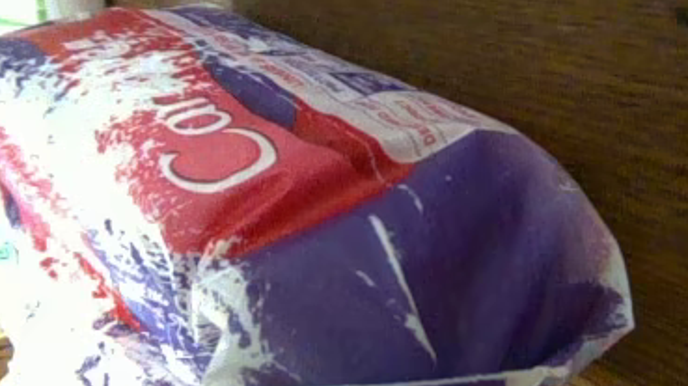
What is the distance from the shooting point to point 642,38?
0.073 meters

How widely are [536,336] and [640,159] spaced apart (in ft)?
0.091

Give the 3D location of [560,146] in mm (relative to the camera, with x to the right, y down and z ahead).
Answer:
(31, -7, 86)

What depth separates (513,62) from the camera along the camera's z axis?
8.8 cm

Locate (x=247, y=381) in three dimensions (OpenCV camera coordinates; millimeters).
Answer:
(-10, 19, 63)

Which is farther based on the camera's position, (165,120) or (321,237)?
(165,120)

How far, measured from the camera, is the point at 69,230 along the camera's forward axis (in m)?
0.091

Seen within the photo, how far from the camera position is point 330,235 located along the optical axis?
66mm

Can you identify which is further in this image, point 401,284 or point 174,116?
point 174,116

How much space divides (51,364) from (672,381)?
153 millimetres

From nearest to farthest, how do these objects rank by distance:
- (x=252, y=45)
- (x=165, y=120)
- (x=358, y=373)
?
(x=358, y=373), (x=165, y=120), (x=252, y=45)

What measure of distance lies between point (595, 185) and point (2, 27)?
0.176 meters

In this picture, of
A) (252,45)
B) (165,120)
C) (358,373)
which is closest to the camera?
(358,373)

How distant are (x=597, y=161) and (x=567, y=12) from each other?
0.021 m

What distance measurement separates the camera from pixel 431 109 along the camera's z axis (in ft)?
0.277

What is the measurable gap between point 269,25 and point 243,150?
0.067m

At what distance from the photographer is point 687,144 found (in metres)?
0.071

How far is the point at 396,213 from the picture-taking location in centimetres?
6.8

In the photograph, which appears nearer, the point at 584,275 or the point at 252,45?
the point at 584,275

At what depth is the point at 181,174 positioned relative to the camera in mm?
77

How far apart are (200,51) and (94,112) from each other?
0.069 ft

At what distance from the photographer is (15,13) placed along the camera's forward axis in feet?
0.599

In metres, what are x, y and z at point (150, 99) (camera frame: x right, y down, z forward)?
(-0.029, -0.014, 0.093)
